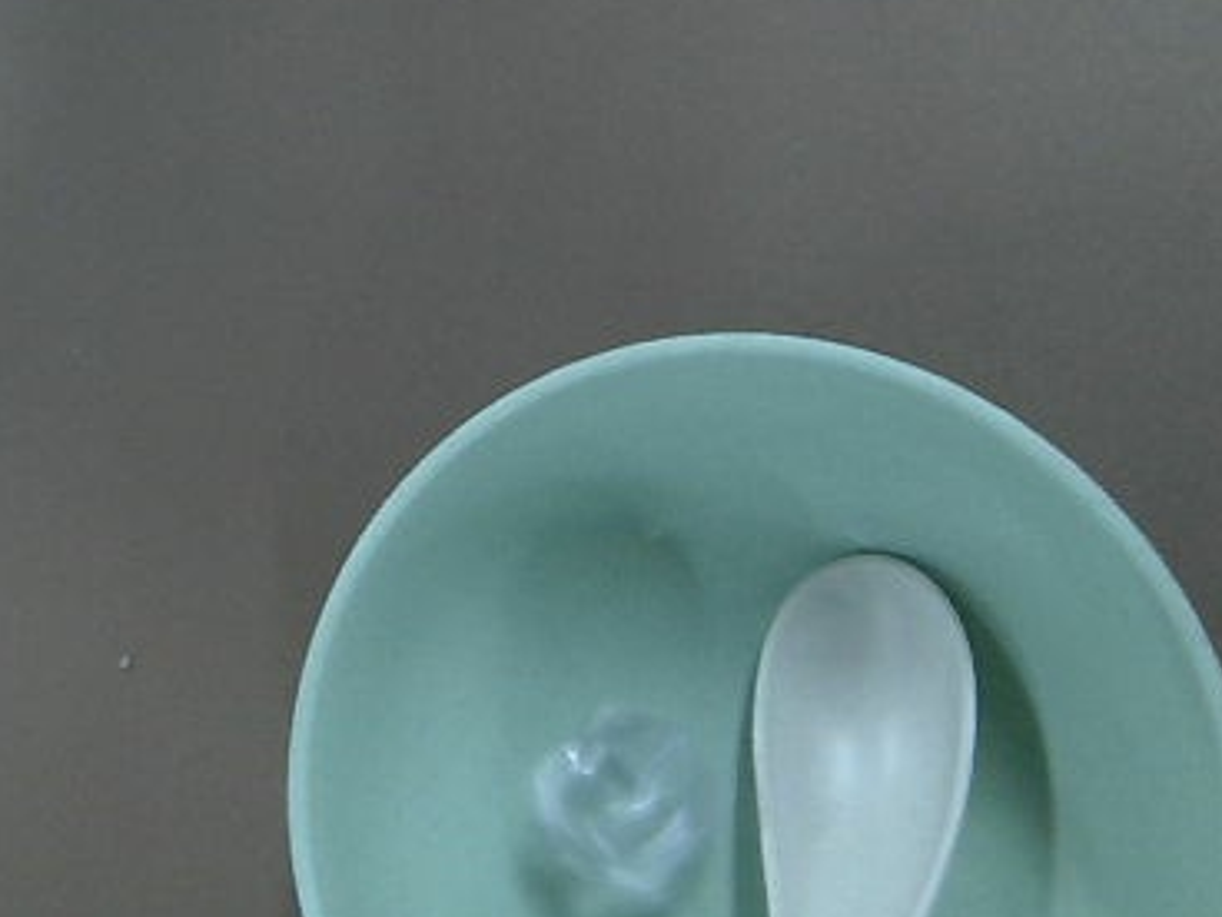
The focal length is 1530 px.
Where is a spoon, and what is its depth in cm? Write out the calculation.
Location: (855, 782)
Opposite edges: (758, 823), (961, 823)
Apparent size = 961 - 758 = 203 px
True size ≈ 3.2 cm
Depth = focal length × true size / apparent size = 1530 × 3.2 / 203 = 24.1 cm
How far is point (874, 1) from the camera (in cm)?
29.0
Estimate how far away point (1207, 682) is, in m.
0.20
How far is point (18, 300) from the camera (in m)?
0.33
